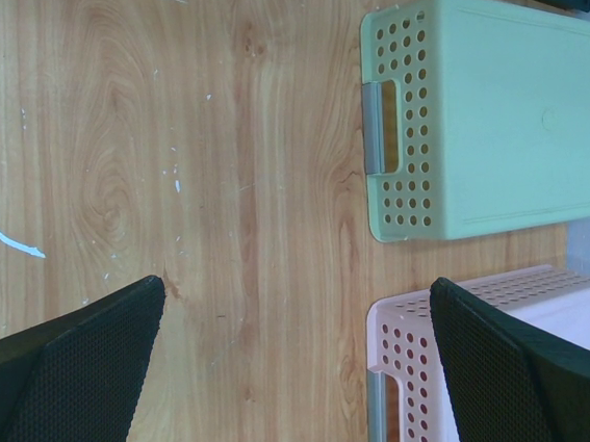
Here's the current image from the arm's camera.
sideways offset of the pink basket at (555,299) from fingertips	right: 24.1 centimeters
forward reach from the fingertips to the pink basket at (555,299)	14.8 centimeters
